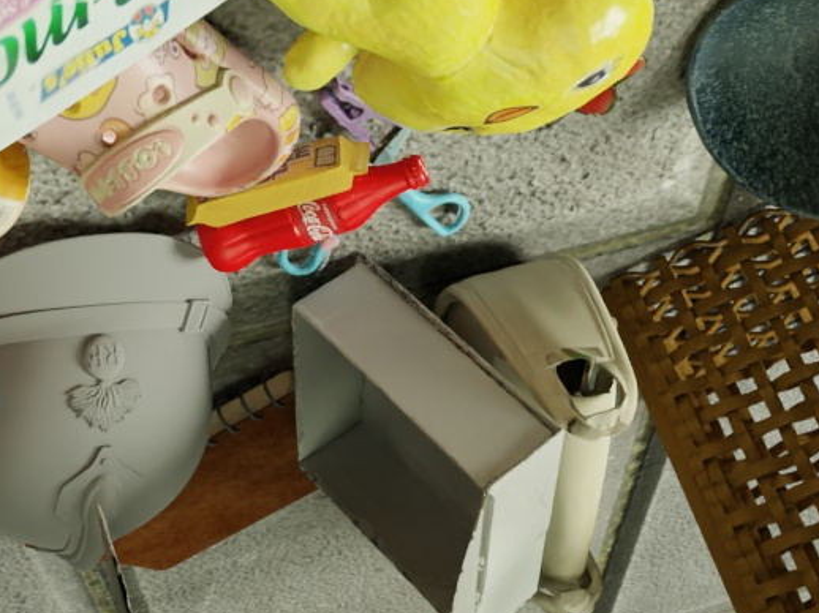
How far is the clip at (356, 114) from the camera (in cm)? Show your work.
Endpoints: (329, 82), (395, 151)
True size ≈ 4.7 cm
Size in the image = √((395 - 329)² + (151 - 82)²) = 95 px
Focal length ≈ 1450 px
Distance from the camera = focal length · true size / size in the image = 1450 · 4.7 / 95 = 71.7 cm
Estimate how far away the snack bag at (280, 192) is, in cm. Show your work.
Endpoints: (188, 208), (370, 154)
True size ≈ 9.4 cm
Size in the image = √((370 - 188)² + (208 - 154)²) = 190 px
Distance from the camera = focal length · true size / size in the image = 1450 · 9.4 / 190 = 71.7 cm
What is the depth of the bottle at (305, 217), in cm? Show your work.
Endpoints: (204, 255), (428, 175)
True size ≈ 12.1 cm
Size in the image = √((428 - 204)² + (255 - 175)²) = 238 px
Distance from the camera = focal length · true size / size in the image = 1450 · 12.1 / 238 = 73.7 cm
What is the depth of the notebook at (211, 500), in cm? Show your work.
Endpoints: (82, 559), (297, 441)
True size ≈ 16.4 cm
Size in the image = √((297 - 82)² + (559 - 441)²) = 245 px
Distance from the camera = focal length · true size / size in the image = 1450 · 16.4 / 245 = 97.1 cm
